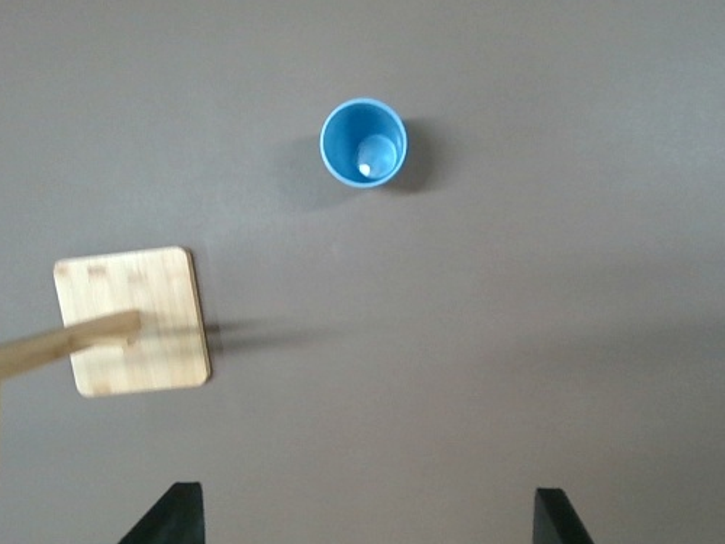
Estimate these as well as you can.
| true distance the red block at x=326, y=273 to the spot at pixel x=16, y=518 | red block not visible |
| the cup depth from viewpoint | 62.4 cm |
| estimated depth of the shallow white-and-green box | no shallow white-and-green box in this image |
